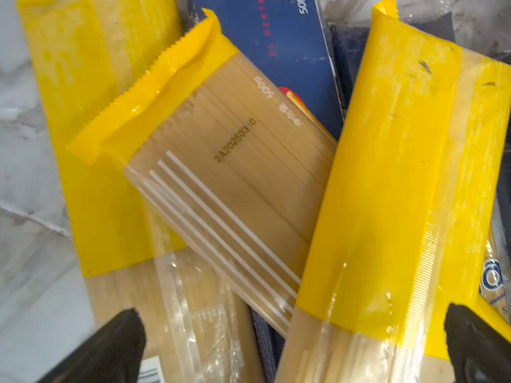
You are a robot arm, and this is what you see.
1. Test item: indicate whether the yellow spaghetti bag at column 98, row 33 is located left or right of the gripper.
left
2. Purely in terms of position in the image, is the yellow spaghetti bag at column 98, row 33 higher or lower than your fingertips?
higher
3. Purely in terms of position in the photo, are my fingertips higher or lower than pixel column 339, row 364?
higher
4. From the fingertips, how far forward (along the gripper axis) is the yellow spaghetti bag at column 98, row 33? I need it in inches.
about 4.5 inches
